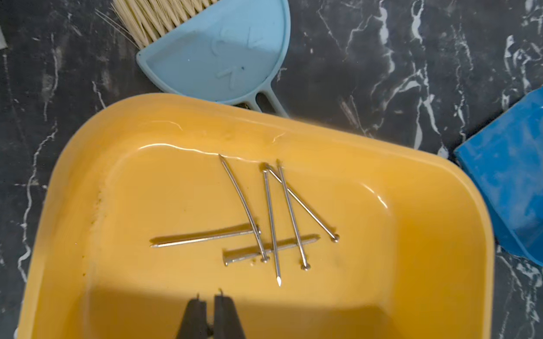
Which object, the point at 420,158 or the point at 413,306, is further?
the point at 413,306

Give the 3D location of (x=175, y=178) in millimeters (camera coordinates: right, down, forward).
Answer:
(-64, 5, 185)

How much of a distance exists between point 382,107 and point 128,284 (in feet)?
0.74

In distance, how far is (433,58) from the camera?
27.6cm

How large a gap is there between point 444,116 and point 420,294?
0.14 metres

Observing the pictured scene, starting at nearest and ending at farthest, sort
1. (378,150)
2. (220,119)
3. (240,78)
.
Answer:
(220,119), (378,150), (240,78)

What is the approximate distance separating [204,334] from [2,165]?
0.538ft

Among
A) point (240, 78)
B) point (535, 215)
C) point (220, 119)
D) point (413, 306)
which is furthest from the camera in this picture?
point (535, 215)

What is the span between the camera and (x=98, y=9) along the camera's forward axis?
6.57 inches

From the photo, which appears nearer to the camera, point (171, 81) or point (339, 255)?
point (171, 81)

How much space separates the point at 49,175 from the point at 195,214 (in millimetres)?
95

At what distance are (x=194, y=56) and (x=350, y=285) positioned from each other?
0.19 m

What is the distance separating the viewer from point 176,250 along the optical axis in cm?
18.6

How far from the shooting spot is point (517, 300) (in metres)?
0.31

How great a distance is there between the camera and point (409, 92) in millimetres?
266

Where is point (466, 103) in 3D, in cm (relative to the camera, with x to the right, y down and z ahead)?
(16.3, -5.5, 28.9)

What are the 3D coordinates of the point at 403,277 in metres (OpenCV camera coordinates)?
(0.092, 0.073, 0.243)

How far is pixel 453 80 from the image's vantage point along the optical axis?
11.21 inches

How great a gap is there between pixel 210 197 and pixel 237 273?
5.2cm

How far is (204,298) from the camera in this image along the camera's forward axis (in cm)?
19.3

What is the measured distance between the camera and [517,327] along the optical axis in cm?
30.7

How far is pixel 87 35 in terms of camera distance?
0.540 ft

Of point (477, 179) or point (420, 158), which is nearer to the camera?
point (420, 158)
